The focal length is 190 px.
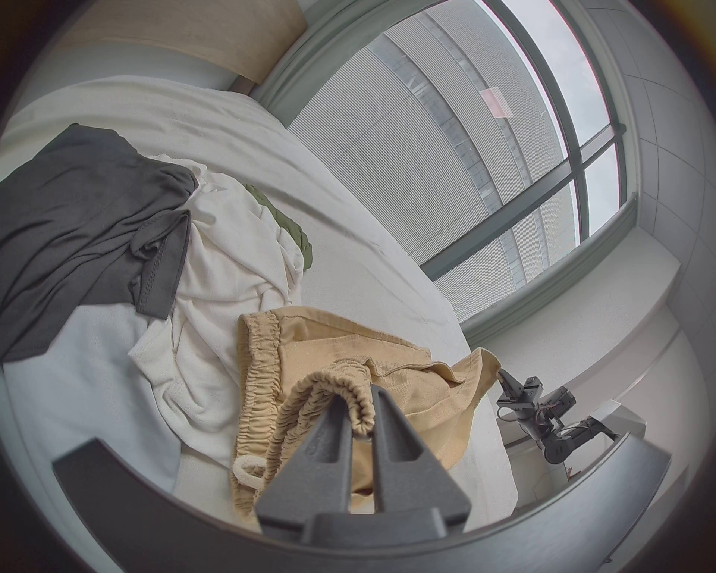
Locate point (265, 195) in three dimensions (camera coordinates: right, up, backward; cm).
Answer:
(-16.9, 16.9, -31.7)

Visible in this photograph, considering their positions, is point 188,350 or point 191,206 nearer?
point 188,350

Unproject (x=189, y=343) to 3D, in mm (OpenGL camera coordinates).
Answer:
(-120, -41, -108)

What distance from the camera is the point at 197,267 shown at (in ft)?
0.404

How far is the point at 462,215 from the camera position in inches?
48.08

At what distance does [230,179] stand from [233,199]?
0.090m

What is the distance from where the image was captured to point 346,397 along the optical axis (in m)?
0.068

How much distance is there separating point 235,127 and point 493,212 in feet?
5.213

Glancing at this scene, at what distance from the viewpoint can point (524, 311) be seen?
153.3cm

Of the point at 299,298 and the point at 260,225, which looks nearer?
the point at 260,225

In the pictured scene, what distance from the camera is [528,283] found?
139.8 centimetres

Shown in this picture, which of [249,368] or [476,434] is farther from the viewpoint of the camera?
[476,434]

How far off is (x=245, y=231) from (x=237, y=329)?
0.313 feet

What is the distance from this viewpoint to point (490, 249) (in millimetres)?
1277

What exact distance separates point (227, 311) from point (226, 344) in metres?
0.026

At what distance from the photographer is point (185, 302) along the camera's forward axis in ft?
0.370

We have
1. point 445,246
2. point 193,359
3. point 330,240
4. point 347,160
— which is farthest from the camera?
point 445,246

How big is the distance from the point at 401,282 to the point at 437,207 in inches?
32.69

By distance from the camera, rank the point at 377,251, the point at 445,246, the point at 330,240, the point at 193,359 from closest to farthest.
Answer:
1. the point at 193,359
2. the point at 330,240
3. the point at 377,251
4. the point at 445,246

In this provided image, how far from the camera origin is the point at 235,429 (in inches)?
4.36

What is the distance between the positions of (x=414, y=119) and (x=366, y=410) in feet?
4.249

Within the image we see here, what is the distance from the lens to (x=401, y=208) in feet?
3.864

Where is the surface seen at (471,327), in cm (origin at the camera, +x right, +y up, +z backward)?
(108.1, -38.8, -163.8)
